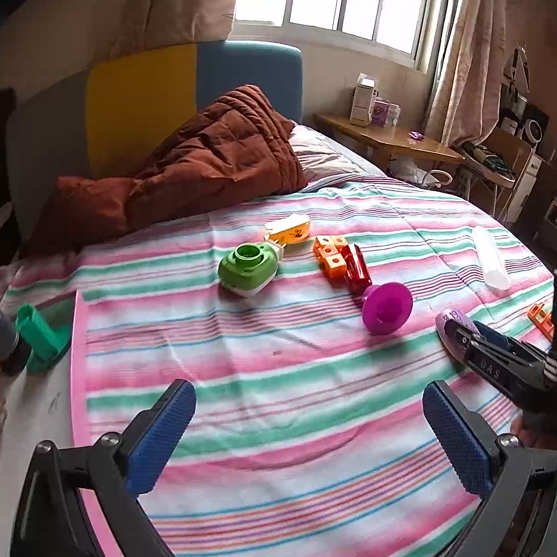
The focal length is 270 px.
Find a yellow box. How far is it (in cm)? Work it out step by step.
Position in the image: (289, 228)
Opposite edges: (283, 218), (292, 244)
Span in pixels = √((292 − 283)² + (244 − 218)²) = 28 px
Physical span ≈ 3.8 cm
Distance from the camera = focal length × physical span / span in pixels = 270 × 3.8 / 28 = 36.6 cm
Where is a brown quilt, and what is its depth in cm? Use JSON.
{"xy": [186, 168], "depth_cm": 34.9}
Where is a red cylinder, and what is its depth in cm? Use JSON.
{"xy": [358, 268], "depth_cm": 31.3}
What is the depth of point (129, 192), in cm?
32.8
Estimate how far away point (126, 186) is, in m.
0.324
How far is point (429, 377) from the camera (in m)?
0.245
